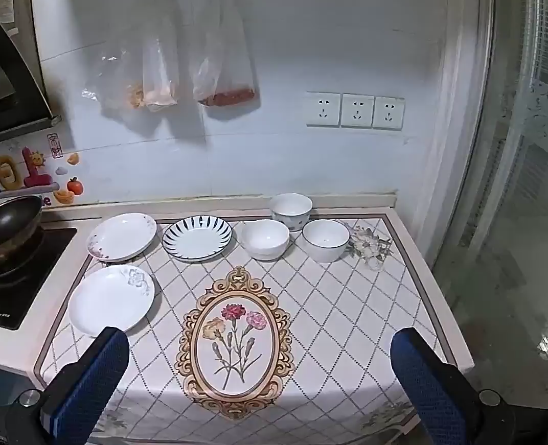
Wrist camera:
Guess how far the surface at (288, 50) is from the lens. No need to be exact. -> About 26 in from the camera.
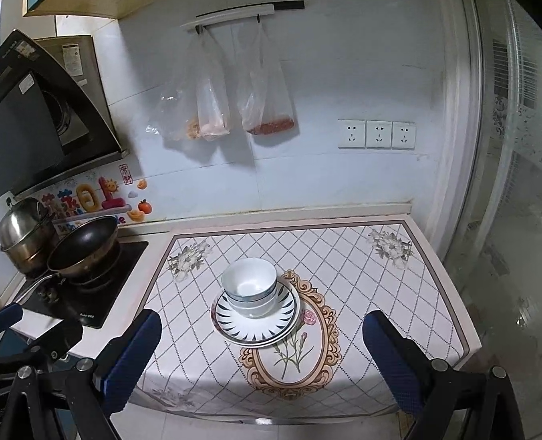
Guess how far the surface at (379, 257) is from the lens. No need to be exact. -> About 26 in from the camera.
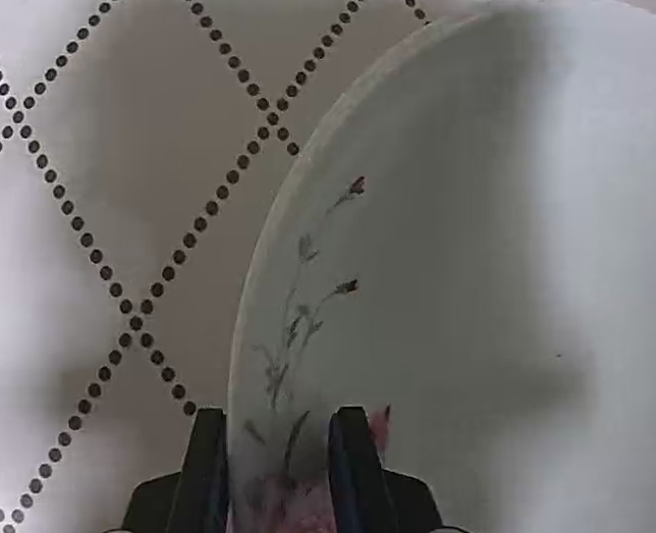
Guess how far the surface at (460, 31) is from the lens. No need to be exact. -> About 5 in from the camera.
